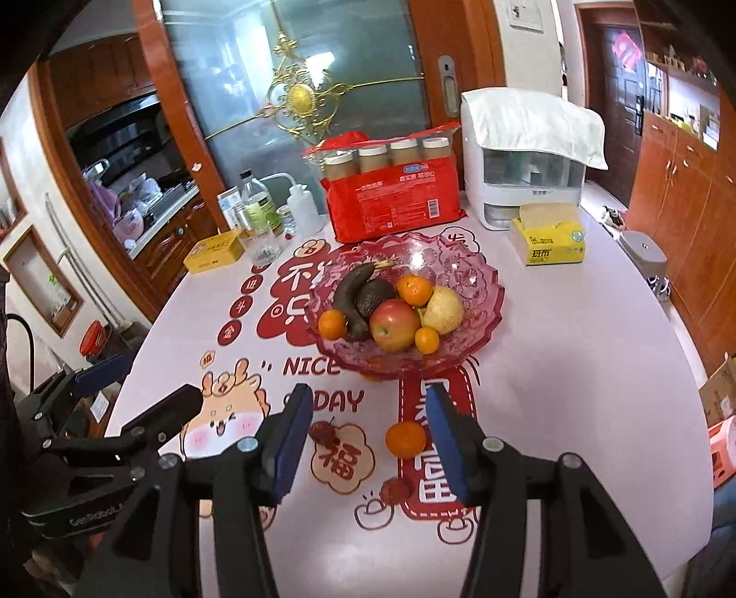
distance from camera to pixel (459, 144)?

21.5 in.

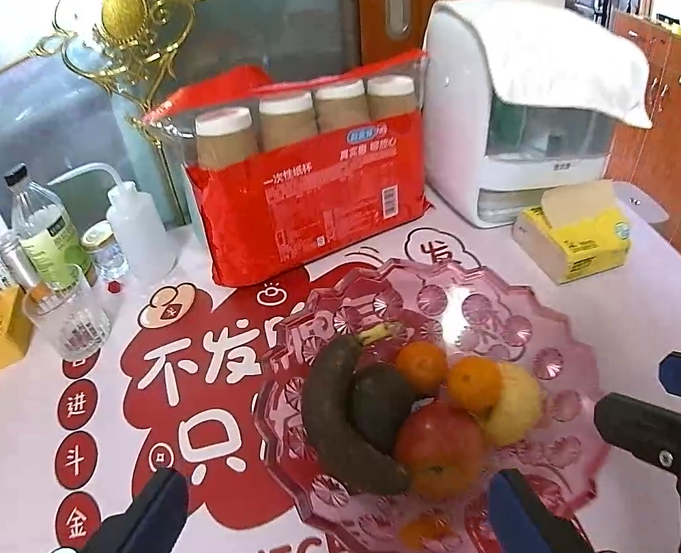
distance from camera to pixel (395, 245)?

20.2 in.

